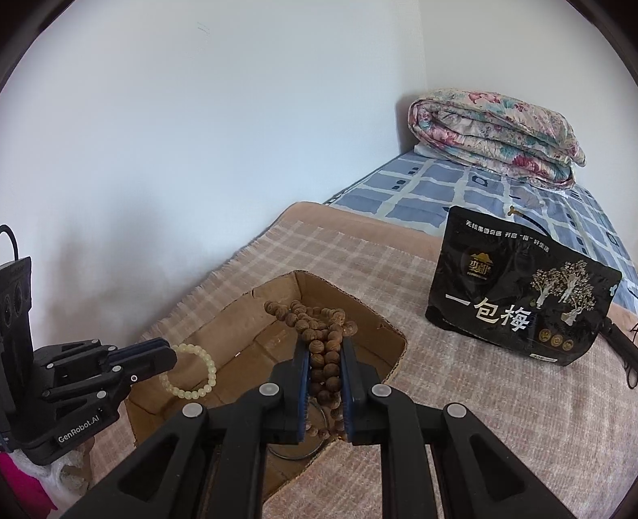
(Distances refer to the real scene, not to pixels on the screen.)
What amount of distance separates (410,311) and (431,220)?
270 mm

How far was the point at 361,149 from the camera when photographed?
0.716 metres

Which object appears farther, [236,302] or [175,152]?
[175,152]

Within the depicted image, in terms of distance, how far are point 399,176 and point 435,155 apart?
10.93 inches

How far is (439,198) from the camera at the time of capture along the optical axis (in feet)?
1.902

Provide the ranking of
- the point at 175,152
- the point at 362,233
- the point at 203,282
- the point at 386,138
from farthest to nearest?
the point at 386,138, the point at 362,233, the point at 203,282, the point at 175,152

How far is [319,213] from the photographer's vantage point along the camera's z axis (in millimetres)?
519

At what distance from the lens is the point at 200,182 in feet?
1.179

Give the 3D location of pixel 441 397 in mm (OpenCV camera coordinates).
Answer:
(129, 142, 207)

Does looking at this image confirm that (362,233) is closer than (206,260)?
No

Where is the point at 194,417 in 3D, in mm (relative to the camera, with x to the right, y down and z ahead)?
(-39, 48, 58)

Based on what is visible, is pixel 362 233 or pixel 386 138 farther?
pixel 386 138

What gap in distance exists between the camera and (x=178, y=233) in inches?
13.95

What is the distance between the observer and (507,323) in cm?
21.5

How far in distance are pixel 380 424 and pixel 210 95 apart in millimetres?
446

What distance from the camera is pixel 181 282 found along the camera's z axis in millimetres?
381

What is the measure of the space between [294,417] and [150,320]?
39.6 centimetres

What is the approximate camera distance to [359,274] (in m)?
0.373

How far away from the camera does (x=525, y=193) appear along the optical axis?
1.975 feet

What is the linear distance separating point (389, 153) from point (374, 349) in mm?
833

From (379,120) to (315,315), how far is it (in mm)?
834

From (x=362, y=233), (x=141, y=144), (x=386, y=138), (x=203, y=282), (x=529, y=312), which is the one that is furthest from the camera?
(x=386, y=138)

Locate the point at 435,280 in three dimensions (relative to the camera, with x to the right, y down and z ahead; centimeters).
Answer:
(12.8, 2.2, 25.1)
